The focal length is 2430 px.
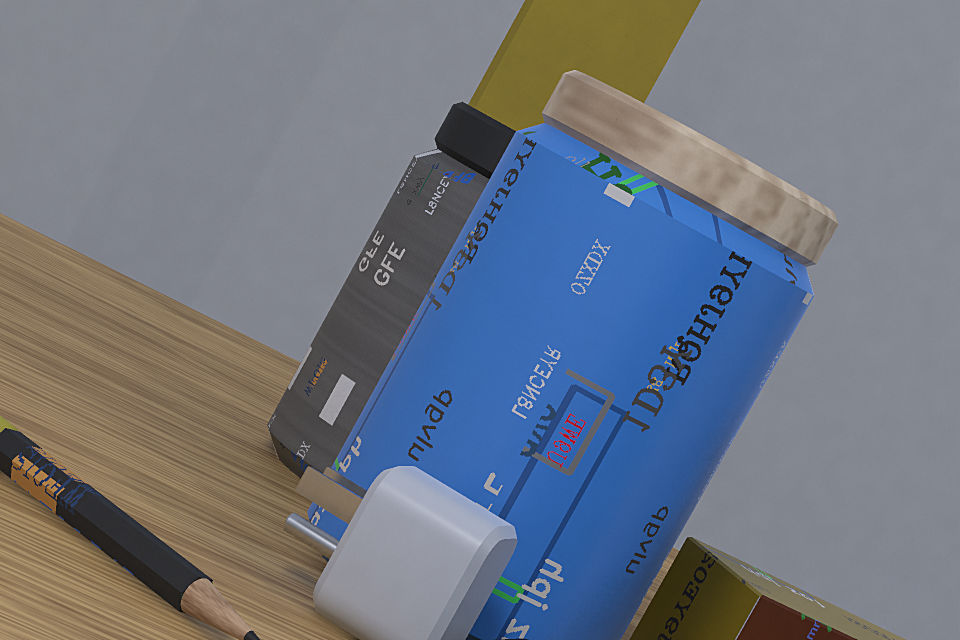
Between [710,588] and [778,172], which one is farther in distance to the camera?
[778,172]

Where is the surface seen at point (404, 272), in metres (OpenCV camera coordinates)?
(-0.021, -0.013, 0.666)

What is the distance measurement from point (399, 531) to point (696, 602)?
0.576 ft

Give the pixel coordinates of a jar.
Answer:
[593,351]

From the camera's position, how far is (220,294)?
4.337 m

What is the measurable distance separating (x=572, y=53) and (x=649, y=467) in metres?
2.391

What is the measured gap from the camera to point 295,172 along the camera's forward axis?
4326mm

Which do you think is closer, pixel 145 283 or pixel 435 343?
pixel 435 343

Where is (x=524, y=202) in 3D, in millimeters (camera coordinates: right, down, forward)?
(10, -28, 573)

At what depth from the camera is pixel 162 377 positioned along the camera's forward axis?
2.347 feet

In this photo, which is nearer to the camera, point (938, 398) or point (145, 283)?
point (145, 283)

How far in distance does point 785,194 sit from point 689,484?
0.073 meters

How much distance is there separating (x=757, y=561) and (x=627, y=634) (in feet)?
14.492

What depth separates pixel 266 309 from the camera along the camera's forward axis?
14.393ft

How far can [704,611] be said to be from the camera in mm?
672

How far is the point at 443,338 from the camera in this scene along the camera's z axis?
57.7 cm

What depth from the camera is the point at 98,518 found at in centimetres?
48.5

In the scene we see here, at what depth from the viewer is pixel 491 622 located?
0.566 m
